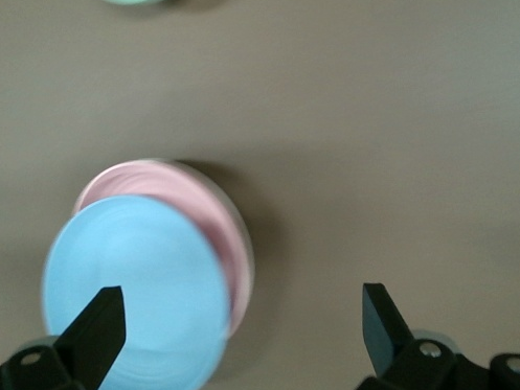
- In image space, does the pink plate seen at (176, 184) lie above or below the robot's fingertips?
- above
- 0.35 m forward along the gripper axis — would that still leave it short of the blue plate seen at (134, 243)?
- no
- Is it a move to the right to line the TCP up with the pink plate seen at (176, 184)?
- no
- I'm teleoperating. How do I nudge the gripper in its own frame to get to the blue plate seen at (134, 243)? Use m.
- 0.102 m to the left, 0.044 m down, 0.174 m forward
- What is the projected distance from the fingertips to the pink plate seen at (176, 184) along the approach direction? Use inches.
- 7.7 in
